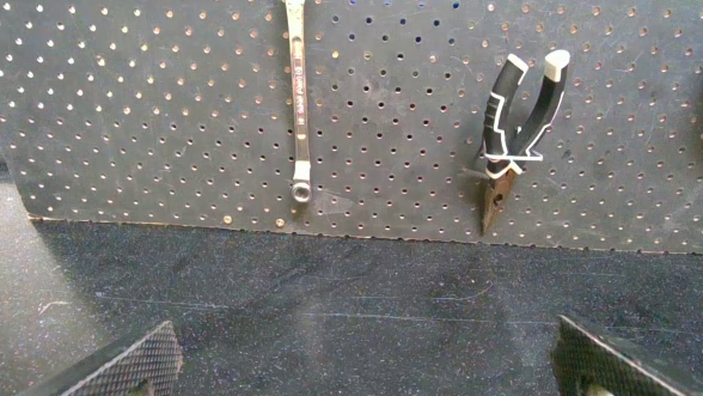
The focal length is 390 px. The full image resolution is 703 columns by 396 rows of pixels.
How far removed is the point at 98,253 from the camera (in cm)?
35.2

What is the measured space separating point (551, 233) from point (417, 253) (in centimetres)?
13.0

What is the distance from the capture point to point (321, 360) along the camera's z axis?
0.854ft

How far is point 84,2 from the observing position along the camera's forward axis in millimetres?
301

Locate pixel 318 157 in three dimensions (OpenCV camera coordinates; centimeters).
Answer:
(-2.9, -3.6, 34.7)

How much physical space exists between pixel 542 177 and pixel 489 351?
0.534 ft

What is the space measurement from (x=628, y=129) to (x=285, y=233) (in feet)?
1.041

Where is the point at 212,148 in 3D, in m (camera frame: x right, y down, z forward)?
(-0.125, -0.044, 0.349)

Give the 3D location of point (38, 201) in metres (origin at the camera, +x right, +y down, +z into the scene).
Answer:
(-0.312, 0.004, 0.386)

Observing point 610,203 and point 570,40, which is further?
point 610,203

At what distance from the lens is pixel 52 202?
15.18 inches

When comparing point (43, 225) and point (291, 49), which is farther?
point (43, 225)

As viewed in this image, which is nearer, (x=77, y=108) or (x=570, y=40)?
(x=570, y=40)

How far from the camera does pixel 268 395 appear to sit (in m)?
0.238

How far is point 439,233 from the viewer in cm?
37.4

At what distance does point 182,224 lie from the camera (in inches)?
15.24

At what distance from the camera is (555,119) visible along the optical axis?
12.56 inches

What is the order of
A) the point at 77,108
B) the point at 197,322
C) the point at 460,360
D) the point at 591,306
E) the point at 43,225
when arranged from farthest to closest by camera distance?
the point at 43,225
the point at 77,108
the point at 591,306
the point at 197,322
the point at 460,360

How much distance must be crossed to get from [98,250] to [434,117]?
32.5 centimetres

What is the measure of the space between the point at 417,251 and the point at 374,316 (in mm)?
91

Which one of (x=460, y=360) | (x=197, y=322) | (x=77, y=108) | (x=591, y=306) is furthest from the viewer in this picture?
(x=77, y=108)

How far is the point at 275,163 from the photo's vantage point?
35.2cm

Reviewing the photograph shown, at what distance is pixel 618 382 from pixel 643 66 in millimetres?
322
